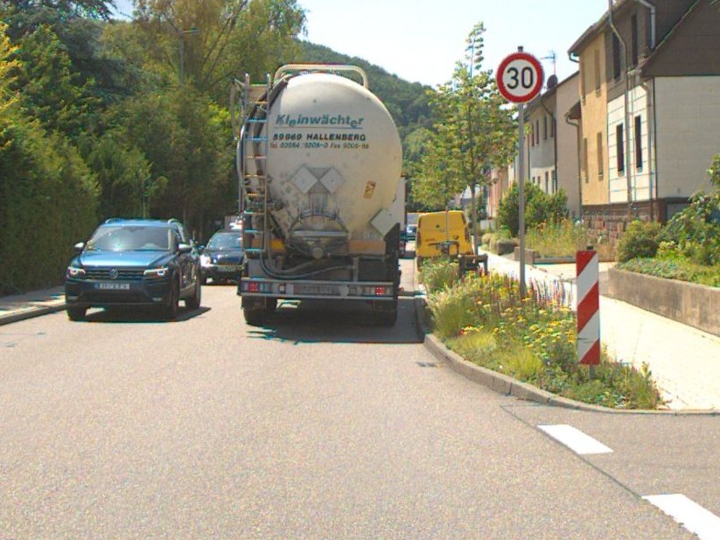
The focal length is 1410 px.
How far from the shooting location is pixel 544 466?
9190 millimetres

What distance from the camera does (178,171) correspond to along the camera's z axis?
164ft

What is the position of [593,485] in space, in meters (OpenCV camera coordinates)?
(1.39, 1.21, 8.38)

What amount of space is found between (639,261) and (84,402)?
1529 centimetres

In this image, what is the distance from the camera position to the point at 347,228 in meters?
20.7

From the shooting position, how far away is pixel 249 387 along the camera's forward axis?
14.0 metres

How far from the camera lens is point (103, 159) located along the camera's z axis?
4277 centimetres

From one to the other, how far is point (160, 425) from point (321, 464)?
2322mm

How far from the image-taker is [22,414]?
12.0 metres

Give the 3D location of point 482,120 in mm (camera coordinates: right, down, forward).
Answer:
(2200, -2561, 25305)

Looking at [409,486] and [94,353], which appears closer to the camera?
[409,486]

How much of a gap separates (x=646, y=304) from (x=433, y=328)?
16.7 feet

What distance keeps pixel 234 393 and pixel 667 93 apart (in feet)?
87.2

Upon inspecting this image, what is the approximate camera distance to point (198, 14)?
208 ft

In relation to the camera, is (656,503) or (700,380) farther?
(700,380)

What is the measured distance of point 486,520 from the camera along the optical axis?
7473 millimetres

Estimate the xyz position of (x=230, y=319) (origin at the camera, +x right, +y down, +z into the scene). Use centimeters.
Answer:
(-224, 81, 2460)

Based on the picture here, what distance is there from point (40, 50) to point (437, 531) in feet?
153

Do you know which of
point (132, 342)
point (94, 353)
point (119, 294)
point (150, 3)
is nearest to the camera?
point (94, 353)

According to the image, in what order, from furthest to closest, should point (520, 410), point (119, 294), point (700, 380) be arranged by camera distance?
1. point (119, 294)
2. point (700, 380)
3. point (520, 410)

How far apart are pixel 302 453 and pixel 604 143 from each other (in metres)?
39.1

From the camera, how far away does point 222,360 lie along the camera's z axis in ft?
56.2

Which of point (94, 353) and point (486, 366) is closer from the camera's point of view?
point (486, 366)
